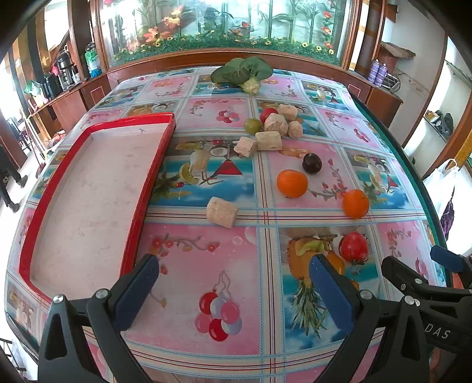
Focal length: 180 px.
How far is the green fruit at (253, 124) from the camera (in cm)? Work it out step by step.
Actual size ≈ 2.7 cm
Opposite edges: (244, 130), (260, 121)
Size in pixels = √((260 - 244)² + (130 - 121)²) = 18 px
Depth = focal length · actual size / size in pixels = 180 · 2.7 / 18 = 27.0 cm
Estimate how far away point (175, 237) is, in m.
0.171
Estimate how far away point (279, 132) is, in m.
0.246
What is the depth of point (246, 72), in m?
0.323
